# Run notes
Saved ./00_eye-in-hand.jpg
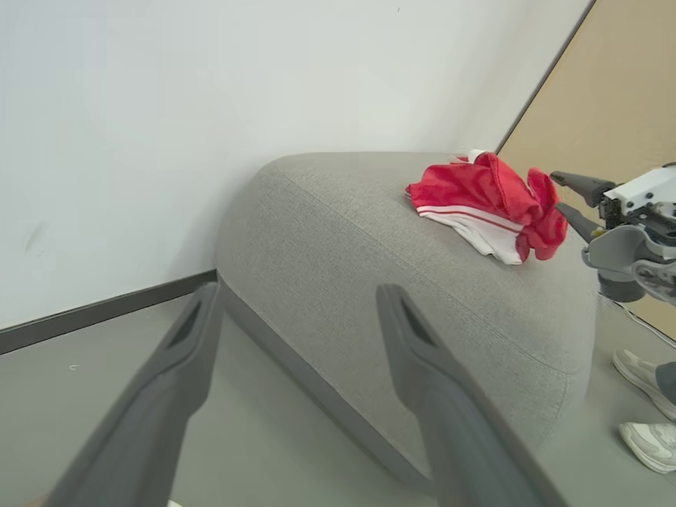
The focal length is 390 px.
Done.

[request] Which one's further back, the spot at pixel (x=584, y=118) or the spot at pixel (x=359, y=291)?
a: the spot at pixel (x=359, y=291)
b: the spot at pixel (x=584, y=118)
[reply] b
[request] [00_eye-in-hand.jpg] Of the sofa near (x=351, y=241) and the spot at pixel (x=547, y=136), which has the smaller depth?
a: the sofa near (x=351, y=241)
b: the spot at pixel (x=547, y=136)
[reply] a
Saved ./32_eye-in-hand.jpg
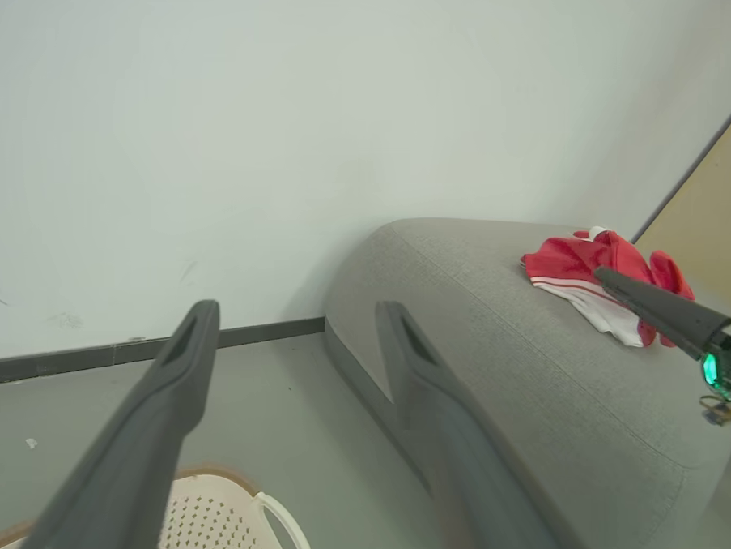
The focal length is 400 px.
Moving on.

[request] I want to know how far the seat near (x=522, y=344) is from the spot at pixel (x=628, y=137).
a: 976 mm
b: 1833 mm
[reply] a
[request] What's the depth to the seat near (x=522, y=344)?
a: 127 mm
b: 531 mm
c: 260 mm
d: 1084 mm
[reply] b
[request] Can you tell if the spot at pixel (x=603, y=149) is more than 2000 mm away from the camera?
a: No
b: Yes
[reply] a
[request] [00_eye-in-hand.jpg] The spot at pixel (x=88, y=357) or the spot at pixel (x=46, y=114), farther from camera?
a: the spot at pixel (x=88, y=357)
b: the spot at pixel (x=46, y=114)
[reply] a
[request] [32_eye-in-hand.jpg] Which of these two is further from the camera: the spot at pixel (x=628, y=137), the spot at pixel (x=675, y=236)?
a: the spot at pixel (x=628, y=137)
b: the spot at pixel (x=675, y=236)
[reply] b
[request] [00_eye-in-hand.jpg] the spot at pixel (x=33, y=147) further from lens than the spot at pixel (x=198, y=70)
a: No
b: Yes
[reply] a
